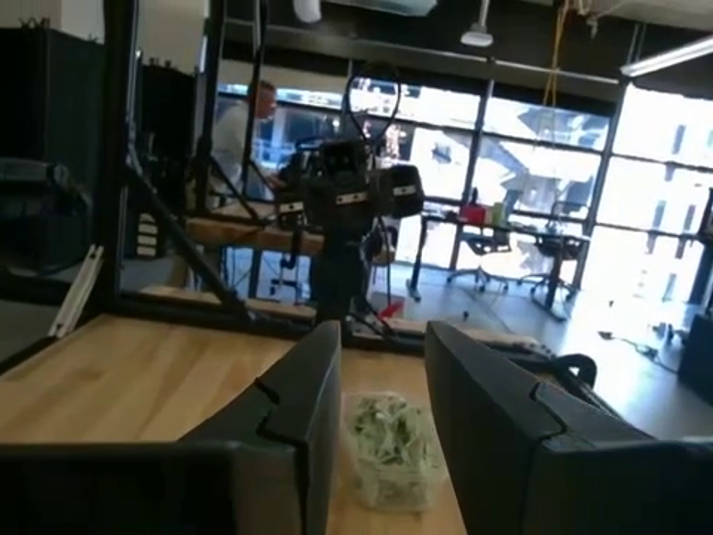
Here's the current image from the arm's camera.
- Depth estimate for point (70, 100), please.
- 346.8 centimetres
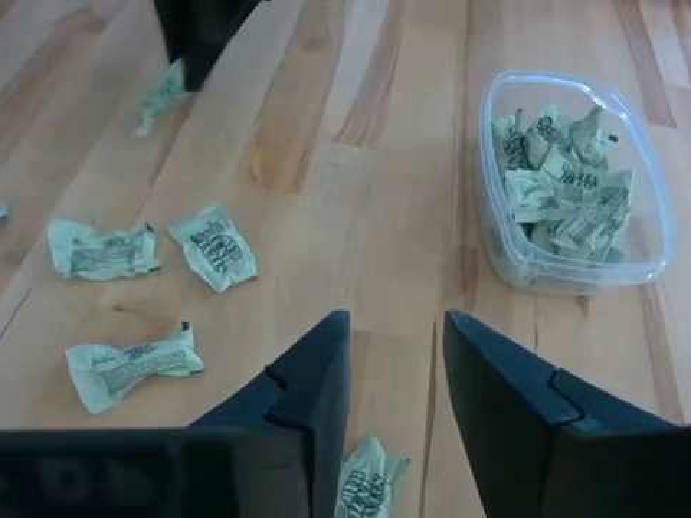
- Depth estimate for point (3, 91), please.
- 31.4 centimetres
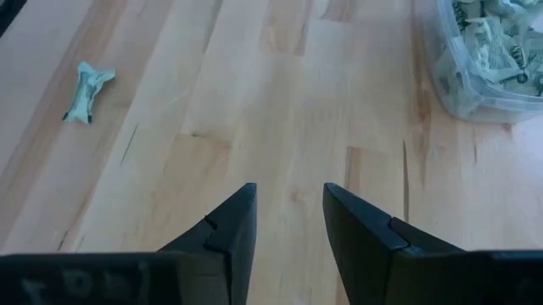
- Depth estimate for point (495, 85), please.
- 18.8 centimetres
